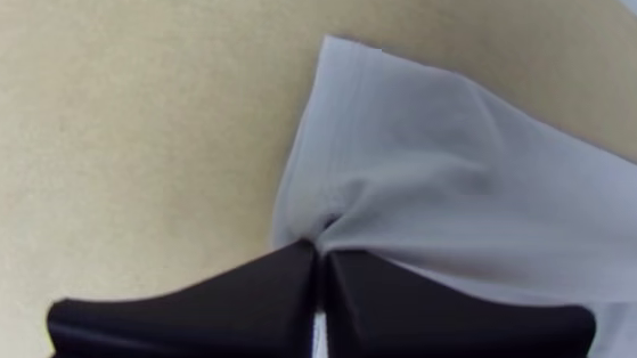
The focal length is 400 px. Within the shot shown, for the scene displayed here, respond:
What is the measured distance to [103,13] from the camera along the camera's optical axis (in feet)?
0.489

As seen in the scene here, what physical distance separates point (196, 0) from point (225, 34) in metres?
0.023

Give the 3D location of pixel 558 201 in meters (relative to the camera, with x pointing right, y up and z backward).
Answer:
(0.141, -0.016, -0.201)

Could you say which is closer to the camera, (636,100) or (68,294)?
(68,294)

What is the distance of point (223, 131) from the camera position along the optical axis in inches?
6.15

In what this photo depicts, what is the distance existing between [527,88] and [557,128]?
1.28 inches

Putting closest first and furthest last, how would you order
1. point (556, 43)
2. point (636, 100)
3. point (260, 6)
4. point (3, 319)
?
1. point (3, 319)
2. point (260, 6)
3. point (556, 43)
4. point (636, 100)

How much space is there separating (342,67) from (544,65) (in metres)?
0.143

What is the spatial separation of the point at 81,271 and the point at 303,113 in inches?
4.48

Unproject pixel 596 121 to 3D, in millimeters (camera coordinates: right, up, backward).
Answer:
(195, 36, -224)

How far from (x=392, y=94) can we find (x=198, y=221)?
4.02 inches

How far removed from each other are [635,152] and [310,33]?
265 millimetres

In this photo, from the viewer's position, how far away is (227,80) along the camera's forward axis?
0.160m

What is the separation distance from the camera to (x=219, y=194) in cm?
15.2

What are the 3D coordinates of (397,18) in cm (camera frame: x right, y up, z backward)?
(4.1, 8.2, -18.9)

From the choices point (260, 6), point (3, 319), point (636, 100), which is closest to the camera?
point (3, 319)

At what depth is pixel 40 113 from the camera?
13.5cm

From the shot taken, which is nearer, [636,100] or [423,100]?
[423,100]

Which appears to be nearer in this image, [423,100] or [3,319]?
[3,319]

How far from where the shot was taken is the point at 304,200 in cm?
15.9

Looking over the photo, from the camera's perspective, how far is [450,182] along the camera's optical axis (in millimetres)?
180

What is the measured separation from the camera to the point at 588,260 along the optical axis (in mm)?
206

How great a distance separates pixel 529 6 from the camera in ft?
0.738
